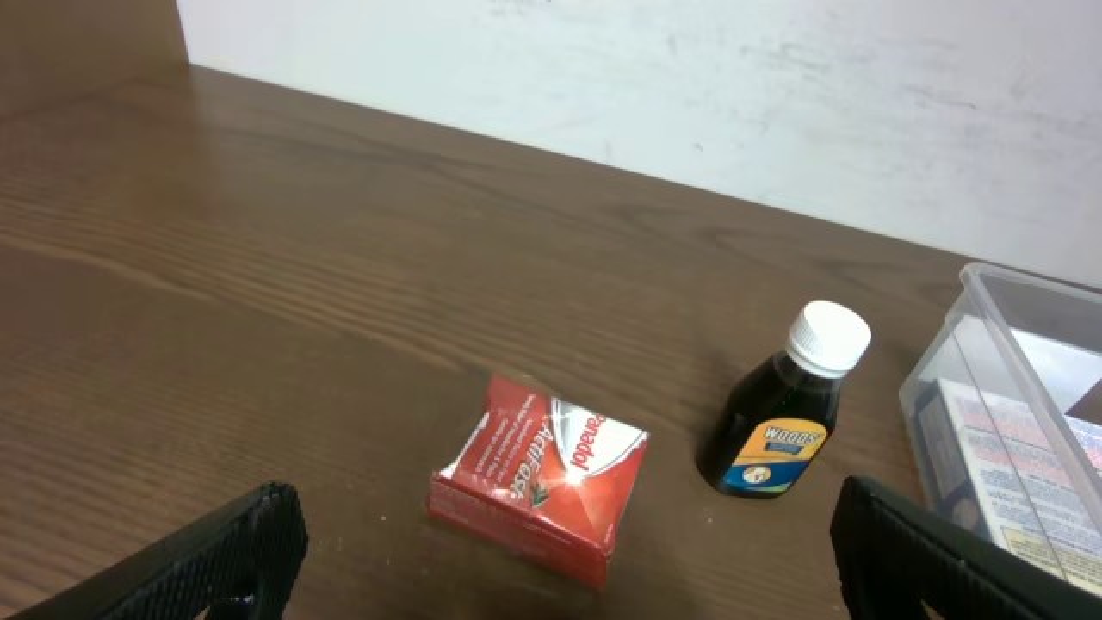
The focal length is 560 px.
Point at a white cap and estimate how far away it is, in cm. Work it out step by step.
Position in the image: (829, 334)
Edges: (795, 320), (860, 359)
Size in the image = √((860 - 795)² + (359 - 320)²) = 76 px
Real size ≈ 3.1 cm
Distance = focal length · real size / size in the image = 560 · 3.1 / 76 = 22.8 cm
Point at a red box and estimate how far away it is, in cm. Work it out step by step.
Position in the image: (534, 488)
Edges: (463, 450), (623, 510)
Size in the image = √((623 - 463)² + (510 - 450)²) = 171 px
Real size ≈ 7.5 cm
Distance = focal length · real size / size in the image = 560 · 7.5 / 171 = 24.6 cm
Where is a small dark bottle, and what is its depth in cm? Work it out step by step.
Position in the image: (775, 427)
Edges: (748, 376), (831, 431)
Size in the image = √((831 - 748)² + (431 - 376)²) = 100 px
Real size ≈ 4.5 cm
Distance = focal length · real size / size in the image = 560 · 4.5 / 100 = 25.2 cm
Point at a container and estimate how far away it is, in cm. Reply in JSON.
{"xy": [1001, 393], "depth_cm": 29.0}
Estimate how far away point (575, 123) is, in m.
0.592
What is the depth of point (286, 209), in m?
0.446
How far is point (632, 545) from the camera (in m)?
0.266
